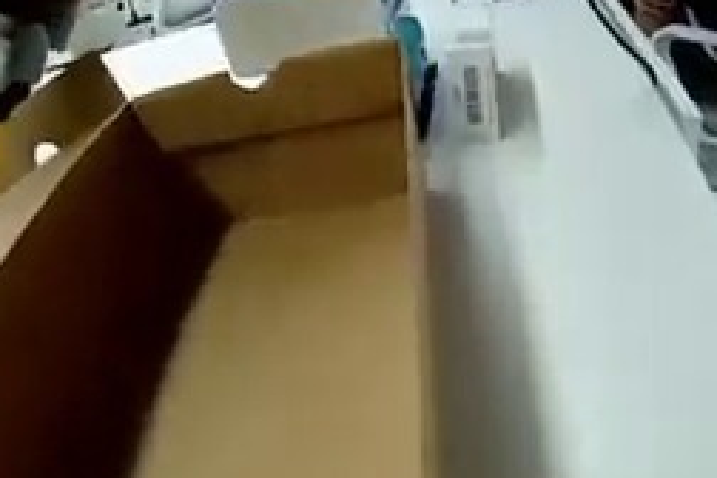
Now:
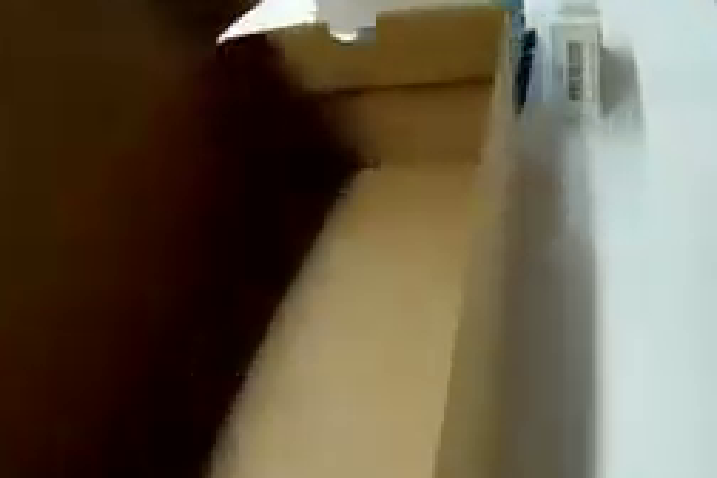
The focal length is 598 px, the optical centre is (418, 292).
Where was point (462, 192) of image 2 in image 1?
[374, 221]
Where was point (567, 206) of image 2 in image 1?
[475, 225]
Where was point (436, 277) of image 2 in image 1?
[355, 302]
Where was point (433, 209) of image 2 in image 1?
[348, 240]
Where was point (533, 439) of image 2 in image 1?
[461, 442]
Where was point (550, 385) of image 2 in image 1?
[472, 391]
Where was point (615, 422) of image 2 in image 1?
[539, 418]
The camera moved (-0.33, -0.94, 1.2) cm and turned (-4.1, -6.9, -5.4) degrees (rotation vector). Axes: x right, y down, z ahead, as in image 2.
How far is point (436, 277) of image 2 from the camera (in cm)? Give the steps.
Same point in image 1: (355, 302)
Lens distortion: small
Corrected for the turn = (355, 302) rotated by (4.1, 6.9, 5.4) degrees = (428, 257)
Parallax in y = 257 − 277 = -20 px
Pixels from centre = 257 − 292 = -35 px
Depth = (focal length × move down − pixels from centre × move ahead) / parallax = (598 × (-0.94) − (-35) × 1.2) / (-20) = (-562.12 − (-42)) / (-20) = -520.12 / (-20) = 26.0 cm
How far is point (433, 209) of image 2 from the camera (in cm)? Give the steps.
Same point in image 1: (348, 240)
Lens distortion: small
Corrected for the turn = (348, 240) rotated by (4.1, 6.9, 5.4) degrees = (427, 194)
Parallax in y = 194 − 209 = -15 px
Pixels from centre = 194 − 292 = -98 px
Depth = (focal length × move down − pixels from centre × move ahead) / parallax = (598 × (-0.94) − (-98) × 1.2) / (-15) = (-562.12 − (-117.6)) / (-15) = -444.52 / (-15) = 29.6 cm
